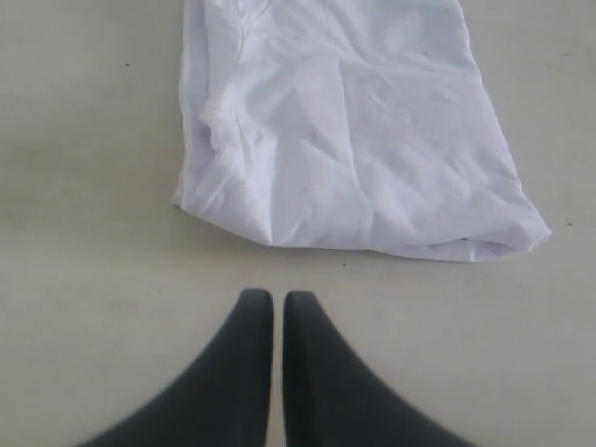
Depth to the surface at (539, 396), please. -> around 32.5 cm
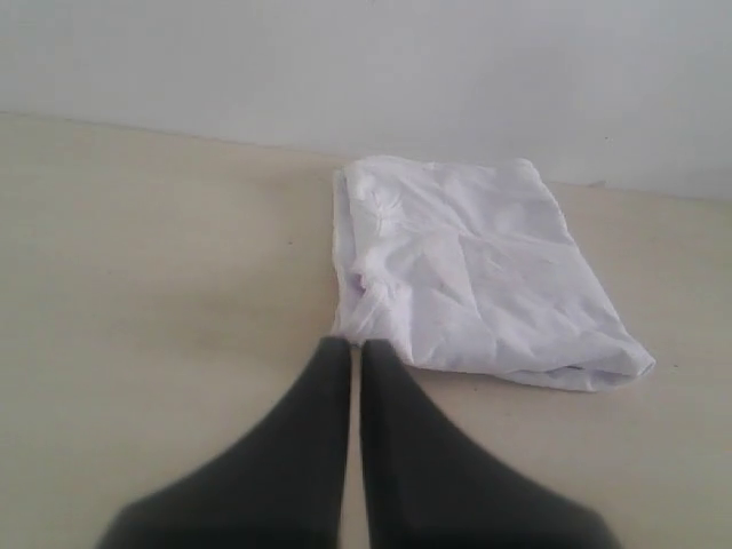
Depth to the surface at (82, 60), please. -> around 61.4 cm
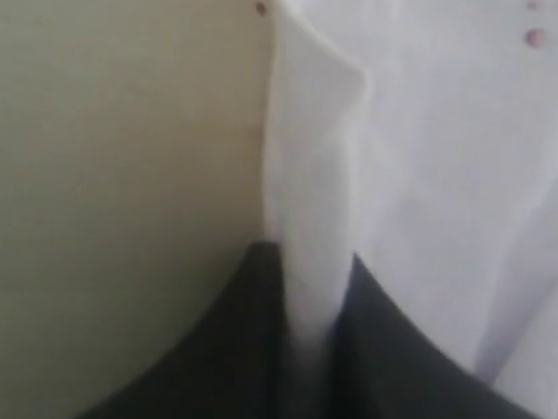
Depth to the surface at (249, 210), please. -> around 13.0 cm
